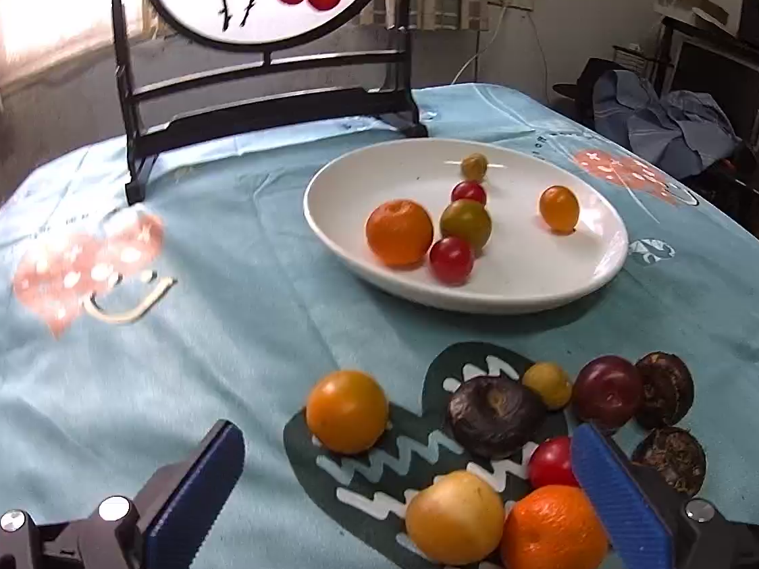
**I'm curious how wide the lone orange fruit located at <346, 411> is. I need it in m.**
0.038m

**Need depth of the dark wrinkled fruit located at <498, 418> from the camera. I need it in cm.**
18.5cm

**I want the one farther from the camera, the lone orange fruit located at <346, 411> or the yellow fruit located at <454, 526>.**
the lone orange fruit

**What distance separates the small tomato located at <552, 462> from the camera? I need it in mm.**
163mm

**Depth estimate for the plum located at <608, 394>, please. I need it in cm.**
18.6cm

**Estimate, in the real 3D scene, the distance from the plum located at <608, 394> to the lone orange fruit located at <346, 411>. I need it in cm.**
12.7cm

